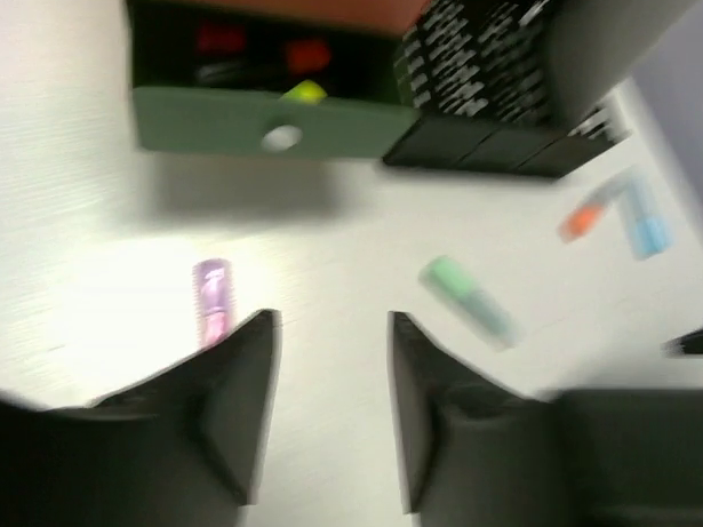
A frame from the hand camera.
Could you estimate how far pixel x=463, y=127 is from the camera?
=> 16.4 inches
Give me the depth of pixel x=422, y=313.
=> 17.0 inches
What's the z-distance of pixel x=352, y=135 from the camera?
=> 12.8 inches
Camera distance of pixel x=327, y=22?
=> 11.8 inches
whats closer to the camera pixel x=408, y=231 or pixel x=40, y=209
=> pixel x=40, y=209
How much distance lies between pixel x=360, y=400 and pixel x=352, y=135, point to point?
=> 8.6 inches
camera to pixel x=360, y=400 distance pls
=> 15.1 inches
